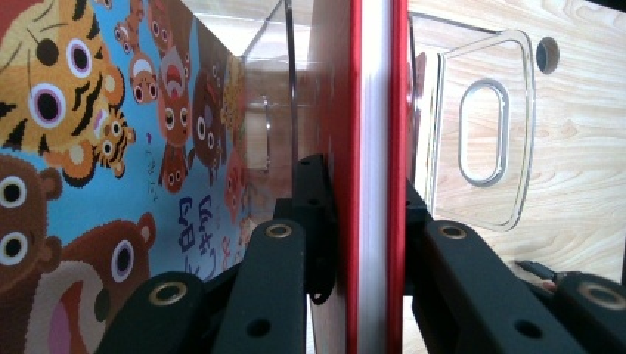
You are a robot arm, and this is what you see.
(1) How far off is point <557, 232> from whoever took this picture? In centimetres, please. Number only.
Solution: 48.2
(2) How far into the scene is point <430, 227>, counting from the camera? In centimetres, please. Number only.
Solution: 7.7
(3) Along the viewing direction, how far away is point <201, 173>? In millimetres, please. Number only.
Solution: 160
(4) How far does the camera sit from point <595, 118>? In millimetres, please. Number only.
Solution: 492
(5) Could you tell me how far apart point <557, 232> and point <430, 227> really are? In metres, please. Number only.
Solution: 0.535
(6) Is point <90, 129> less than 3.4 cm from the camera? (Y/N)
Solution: N
